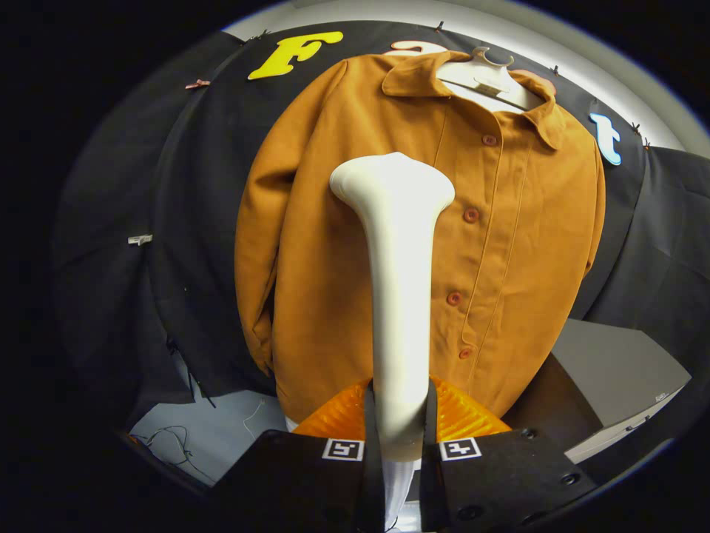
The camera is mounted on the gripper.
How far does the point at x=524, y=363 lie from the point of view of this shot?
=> 0.231 m
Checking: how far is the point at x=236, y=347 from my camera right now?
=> 0.847 m
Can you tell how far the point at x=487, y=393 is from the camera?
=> 0.245 m
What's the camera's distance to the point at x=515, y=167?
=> 0.197 m
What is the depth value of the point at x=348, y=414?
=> 0.091 m
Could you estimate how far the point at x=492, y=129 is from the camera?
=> 0.180 m
